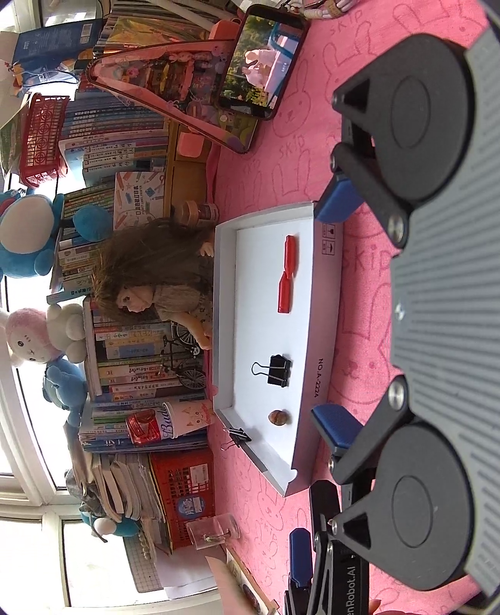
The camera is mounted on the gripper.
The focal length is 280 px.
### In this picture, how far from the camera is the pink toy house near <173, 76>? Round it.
11 inches

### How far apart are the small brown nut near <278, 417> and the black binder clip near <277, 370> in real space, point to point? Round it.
2 inches

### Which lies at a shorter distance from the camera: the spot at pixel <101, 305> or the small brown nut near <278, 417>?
The small brown nut near <278, 417>

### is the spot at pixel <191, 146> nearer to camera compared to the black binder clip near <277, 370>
Nope

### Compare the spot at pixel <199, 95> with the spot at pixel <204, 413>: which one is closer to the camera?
The spot at pixel <199, 95>

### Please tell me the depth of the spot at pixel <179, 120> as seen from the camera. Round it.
12 inches

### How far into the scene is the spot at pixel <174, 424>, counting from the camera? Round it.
20 inches

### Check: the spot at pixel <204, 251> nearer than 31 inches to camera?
Yep

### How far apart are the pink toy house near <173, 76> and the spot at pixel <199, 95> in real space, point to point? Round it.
2 inches

